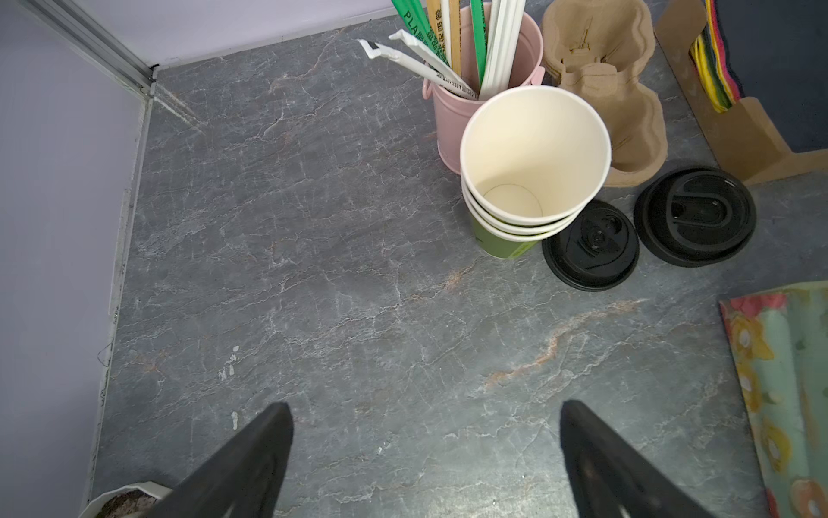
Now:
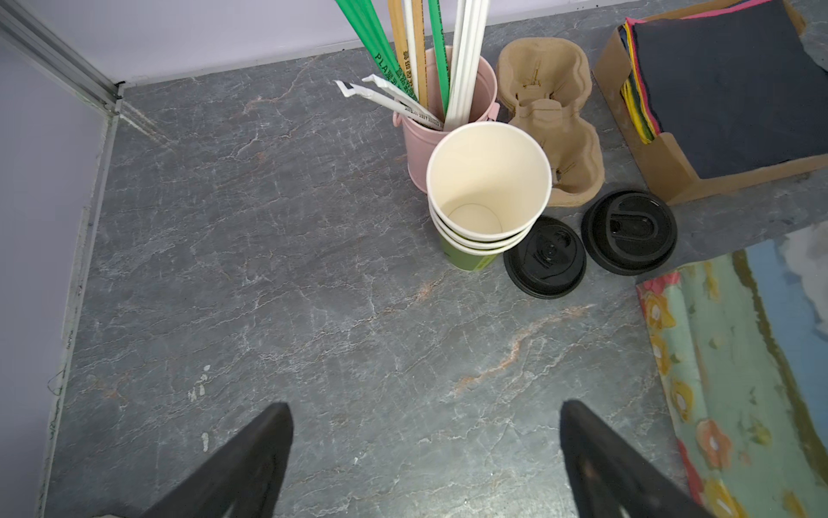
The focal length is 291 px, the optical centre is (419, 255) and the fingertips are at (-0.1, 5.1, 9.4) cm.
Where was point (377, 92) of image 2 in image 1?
[405, 54]
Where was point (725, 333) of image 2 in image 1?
out of view
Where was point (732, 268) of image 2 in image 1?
out of view
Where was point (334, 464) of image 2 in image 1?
[358, 452]
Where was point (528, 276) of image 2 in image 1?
[570, 265]
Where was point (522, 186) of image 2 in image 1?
[571, 162]
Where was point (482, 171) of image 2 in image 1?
[524, 145]
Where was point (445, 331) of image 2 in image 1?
[475, 322]
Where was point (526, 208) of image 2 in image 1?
[576, 189]
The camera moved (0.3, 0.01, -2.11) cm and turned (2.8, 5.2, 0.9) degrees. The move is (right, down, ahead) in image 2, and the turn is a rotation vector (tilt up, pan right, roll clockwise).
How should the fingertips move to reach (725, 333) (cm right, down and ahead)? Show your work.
Same point in image 1: out of view, so can't triangulate
Depth by eye ≈ 22.0 cm
Right of the camera ≈ 23.2 cm
Down from the camera ≈ 5.5 cm
From the fingertips = (right, down, depth) - fingertips = (23.2, 5.5, 22.0) - (-0.1, 5.1, 9.4) = (23.3, 0.4, 12.6) cm
If I closed now, would that point be between the fingertips? no
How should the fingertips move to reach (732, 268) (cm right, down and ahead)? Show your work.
Same point in image 1: out of view, so can't triangulate
Depth by eye ≈ 21.4 cm
Right of the camera = (x - centre x) * depth / focal length = (732 - 419) * 21.4 / 291 = 23.0 cm
Down from the camera = (y - centre y) * depth / focal length = (268 - 255) * 21.4 / 291 = 1.0 cm
From the fingertips = (right, down, depth) - fingertips = (23.0, 1.0, 21.4) - (-0.1, 5.1, 9.4) = (23.1, -4.1, 12.0) cm
If I closed now, would that point be between the fingertips? no
